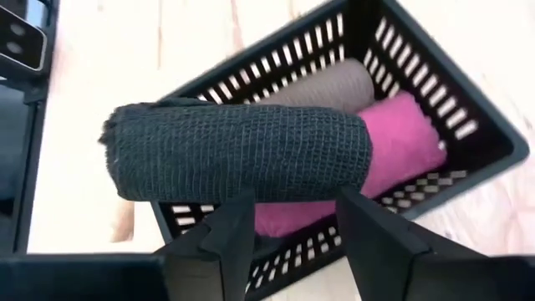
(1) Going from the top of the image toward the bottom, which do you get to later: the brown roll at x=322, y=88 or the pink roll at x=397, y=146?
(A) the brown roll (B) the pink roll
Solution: (B) the pink roll
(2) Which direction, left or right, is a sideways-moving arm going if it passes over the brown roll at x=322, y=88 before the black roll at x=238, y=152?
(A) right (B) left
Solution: (B) left
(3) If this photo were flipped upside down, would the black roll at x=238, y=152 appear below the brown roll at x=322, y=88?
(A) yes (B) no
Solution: (B) no
